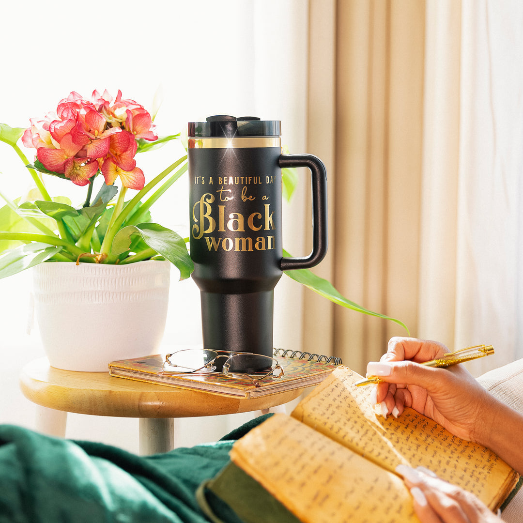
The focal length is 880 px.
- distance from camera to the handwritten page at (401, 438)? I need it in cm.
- 75.4cm
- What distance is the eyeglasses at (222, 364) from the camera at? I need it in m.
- 0.901m
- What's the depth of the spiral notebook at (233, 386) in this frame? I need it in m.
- 0.848m
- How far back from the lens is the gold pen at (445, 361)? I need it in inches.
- 33.2in
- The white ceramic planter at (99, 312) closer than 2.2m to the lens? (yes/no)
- yes
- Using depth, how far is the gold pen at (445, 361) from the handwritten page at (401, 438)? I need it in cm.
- 11.8cm
